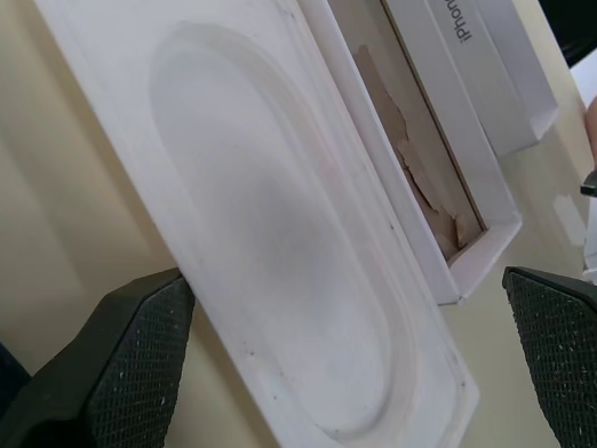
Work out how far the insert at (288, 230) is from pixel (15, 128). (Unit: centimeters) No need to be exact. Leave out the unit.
7
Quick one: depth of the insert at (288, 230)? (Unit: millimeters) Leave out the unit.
132
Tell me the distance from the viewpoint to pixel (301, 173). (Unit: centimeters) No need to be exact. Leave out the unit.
15
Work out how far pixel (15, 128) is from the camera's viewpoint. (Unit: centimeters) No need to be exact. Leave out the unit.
9
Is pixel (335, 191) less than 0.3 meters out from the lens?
yes
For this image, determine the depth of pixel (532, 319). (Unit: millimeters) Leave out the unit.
89
